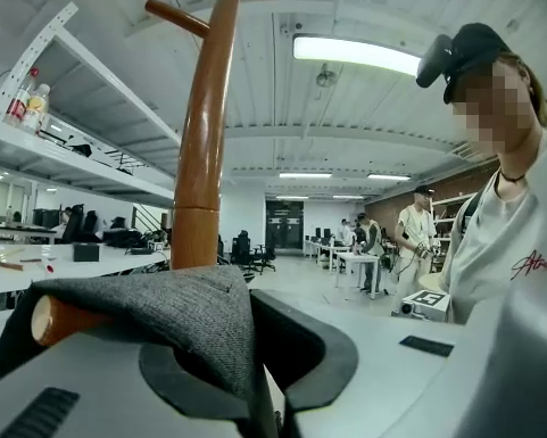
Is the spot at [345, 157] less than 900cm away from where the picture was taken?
yes
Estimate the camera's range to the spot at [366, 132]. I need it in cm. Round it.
The spot at [366, 132] sits about 265cm away.
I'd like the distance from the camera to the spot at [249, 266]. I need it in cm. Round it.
503cm, roughly.
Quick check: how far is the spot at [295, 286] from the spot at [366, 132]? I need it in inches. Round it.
~129in
